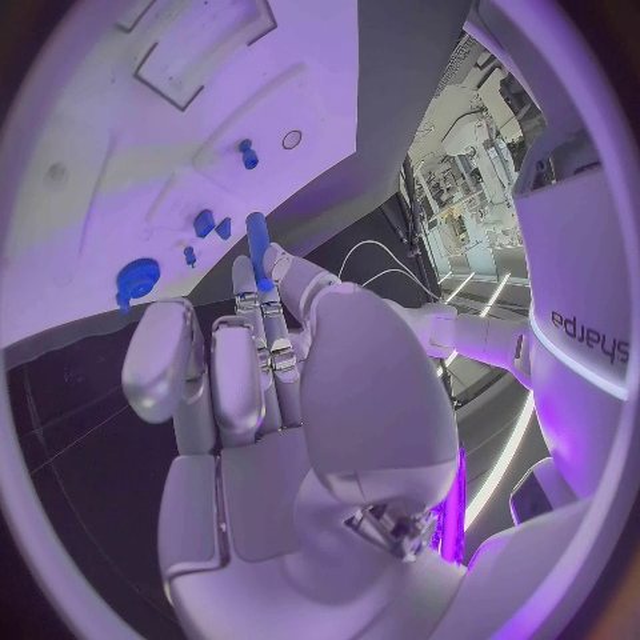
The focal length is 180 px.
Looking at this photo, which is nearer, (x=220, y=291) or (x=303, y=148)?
(x=303, y=148)

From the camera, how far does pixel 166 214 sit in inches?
5.30

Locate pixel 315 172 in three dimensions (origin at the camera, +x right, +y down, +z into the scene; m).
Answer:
(0.002, -0.172, 0.232)

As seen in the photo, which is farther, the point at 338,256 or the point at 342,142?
the point at 338,256

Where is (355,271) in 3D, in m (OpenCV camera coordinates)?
(0.153, -0.142, 0.650)

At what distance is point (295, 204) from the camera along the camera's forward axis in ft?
0.946

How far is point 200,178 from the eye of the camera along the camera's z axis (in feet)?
0.425

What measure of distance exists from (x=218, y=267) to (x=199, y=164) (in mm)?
231

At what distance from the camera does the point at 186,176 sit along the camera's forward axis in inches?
4.63

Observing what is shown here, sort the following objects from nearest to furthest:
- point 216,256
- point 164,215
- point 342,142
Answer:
1. point 164,215
2. point 342,142
3. point 216,256

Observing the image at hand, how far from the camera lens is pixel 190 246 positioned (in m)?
0.205

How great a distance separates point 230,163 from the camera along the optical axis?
0.136m

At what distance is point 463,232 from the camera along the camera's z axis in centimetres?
258.2

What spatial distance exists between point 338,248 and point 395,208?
0.899ft

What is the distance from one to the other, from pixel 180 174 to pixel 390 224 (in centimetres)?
69.0

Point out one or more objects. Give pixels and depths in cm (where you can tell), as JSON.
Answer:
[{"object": "board", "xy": [120, 200]}, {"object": "peg", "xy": [259, 248]}, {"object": "short blue pin", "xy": [248, 156], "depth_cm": 12.3}]

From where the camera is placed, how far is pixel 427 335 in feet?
1.370

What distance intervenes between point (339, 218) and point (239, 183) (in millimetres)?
372
